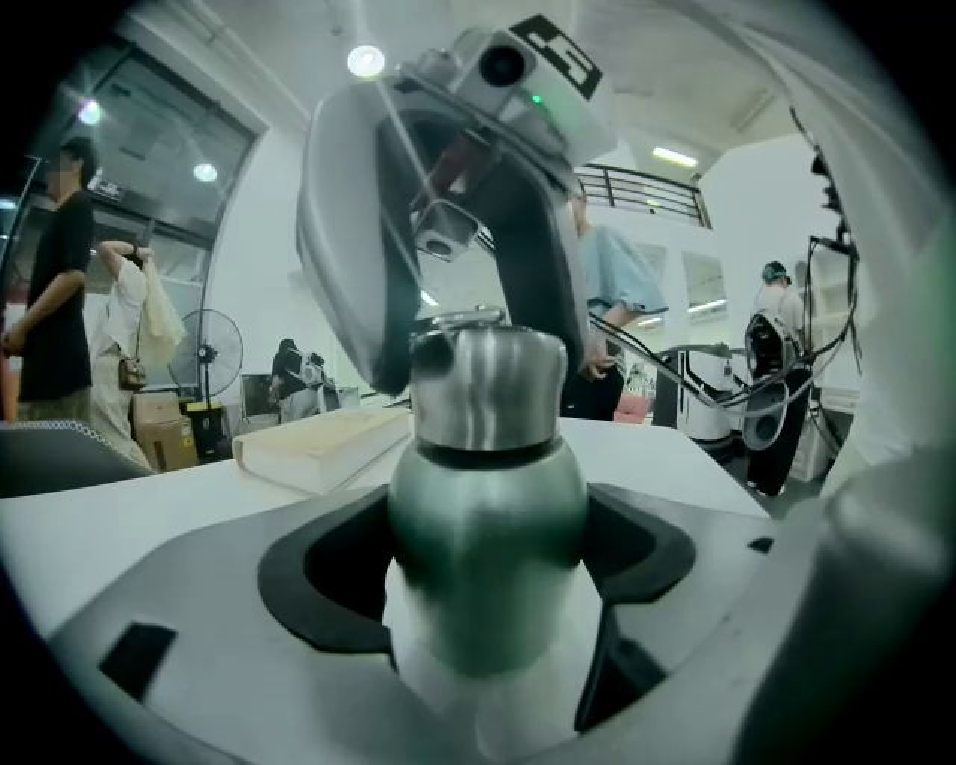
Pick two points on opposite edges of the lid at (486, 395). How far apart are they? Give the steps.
Actual size ≈ 3.9 cm
Endpoints: (484, 451), (491, 321)
Size in the image = sqrt((491 - 484)^2 + (451 - 321)^2) = 130 px
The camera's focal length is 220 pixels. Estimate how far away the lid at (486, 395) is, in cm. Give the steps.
Distance from the camera = focal length * actual size / size in the image = 220 * 3.9 / 130 = 6.6 cm
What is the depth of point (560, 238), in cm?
7.6
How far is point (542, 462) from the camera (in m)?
0.071
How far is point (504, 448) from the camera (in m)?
0.068
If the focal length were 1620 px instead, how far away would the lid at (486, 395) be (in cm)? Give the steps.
Distance from the camera = focal length * actual size / size in the image = 1620 * 3.9 / 130 = 48.6 cm
